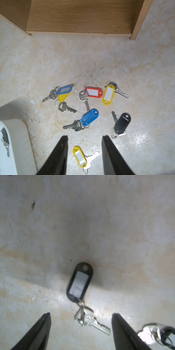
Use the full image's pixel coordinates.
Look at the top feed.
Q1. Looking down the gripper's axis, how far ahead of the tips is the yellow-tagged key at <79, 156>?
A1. 84 mm

